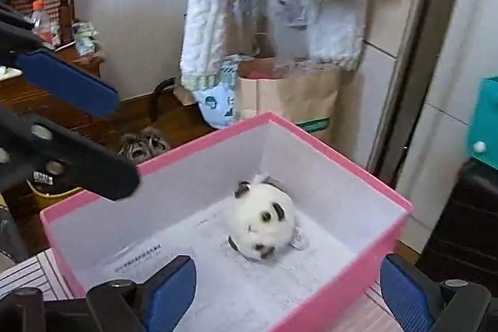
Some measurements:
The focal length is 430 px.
### Turn this picture through a half turn: is the pink box at pixel (363, 216) then on the left or right of it?
left

### If the pink box at pixel (363, 216) is the target, which direction of camera turn would worsen the aim, right or left?
left

